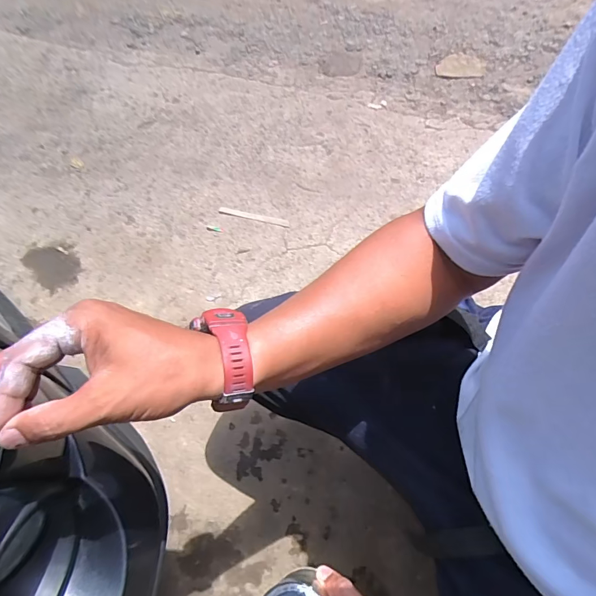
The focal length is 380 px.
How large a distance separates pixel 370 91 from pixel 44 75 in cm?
115.9

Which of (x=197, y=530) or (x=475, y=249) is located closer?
(x=475, y=249)

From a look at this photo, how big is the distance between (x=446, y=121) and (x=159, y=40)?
1136 mm

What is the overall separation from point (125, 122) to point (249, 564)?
1.265 metres

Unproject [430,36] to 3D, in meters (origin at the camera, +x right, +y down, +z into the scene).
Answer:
(0.502, -0.990, 1.456)

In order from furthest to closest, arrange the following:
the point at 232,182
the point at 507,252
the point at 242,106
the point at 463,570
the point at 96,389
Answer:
the point at 242,106, the point at 232,182, the point at 463,570, the point at 507,252, the point at 96,389

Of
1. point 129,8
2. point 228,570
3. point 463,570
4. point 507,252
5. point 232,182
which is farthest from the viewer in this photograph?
point 129,8

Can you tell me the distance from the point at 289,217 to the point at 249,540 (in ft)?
2.407

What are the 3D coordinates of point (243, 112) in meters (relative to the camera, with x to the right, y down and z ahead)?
(-0.174, -0.594, 1.228)

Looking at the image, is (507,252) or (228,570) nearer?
(507,252)

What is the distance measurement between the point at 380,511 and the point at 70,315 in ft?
2.157

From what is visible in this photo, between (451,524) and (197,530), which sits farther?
(197,530)

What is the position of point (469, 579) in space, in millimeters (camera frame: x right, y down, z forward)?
(165, 271, 370)

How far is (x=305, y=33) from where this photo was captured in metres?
1.530

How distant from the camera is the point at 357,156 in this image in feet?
3.639

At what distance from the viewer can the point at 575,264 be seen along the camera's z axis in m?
0.223

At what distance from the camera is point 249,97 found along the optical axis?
126.5 cm

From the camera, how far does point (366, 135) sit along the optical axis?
116.0cm

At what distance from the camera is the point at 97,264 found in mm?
983

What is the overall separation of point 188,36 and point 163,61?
7.39 inches

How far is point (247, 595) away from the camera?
655 millimetres

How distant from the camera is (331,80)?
132.0 centimetres

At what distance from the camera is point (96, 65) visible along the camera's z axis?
4.618 ft
